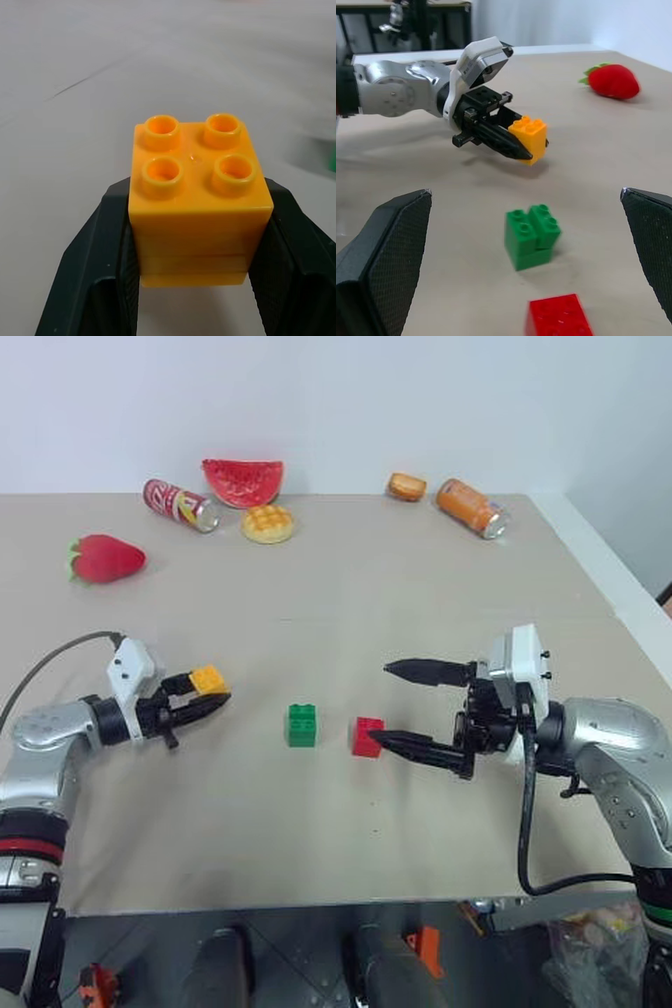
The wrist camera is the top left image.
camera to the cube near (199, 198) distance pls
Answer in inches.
Its depth is about 2.7 inches.

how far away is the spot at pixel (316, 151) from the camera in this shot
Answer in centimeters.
Close to 17.5 centimeters.

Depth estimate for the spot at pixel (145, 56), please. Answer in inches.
Roughly 11.6 inches from the viewpoint.

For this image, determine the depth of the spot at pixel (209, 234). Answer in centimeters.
Somewhere near 7.1 centimeters.

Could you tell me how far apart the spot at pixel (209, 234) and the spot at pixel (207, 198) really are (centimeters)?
Roughly 1.0 centimeters in a straight line.

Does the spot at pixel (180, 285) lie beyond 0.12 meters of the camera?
No.

